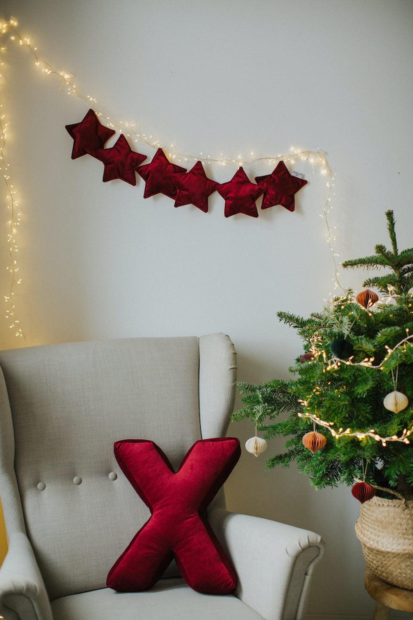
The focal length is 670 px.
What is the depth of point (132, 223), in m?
2.171
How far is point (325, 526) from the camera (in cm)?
222.0
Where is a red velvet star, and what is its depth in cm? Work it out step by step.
Pixel: (280, 187)
Endpoints: (267, 208), (288, 172)
Size in pixels = √((288 - 267)² + (208 - 172)²) = 42 px
Real size ≈ 13.8 cm
Distance from the camera = focal length × real size / size in pixels = 670 × 13.8 / 42 = 220.1 cm
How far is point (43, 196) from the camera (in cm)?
213.3
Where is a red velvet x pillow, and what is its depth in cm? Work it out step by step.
Pixel: (176, 516)
Endpoints: (150, 587), (194, 443)
Size in pixels = √((194 - 150)² + (587 - 443)²) = 151 px
Real size ≈ 38.6 cm
Distance from the camera = focal length × real size / size in pixels = 670 × 38.6 / 151 = 171.3 cm
